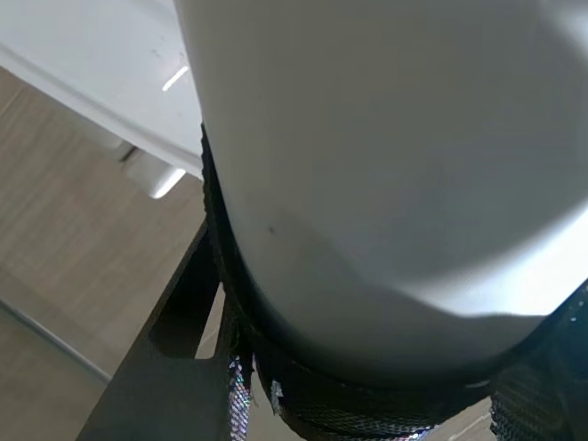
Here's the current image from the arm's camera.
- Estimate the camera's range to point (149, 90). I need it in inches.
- 11.1 in
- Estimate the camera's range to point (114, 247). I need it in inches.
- 29.9 in
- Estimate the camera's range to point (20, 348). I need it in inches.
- 32.3 in
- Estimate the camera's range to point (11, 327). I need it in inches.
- 31.8 in
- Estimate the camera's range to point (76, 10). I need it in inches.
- 10.3 in
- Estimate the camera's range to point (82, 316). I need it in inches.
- 31.5 in
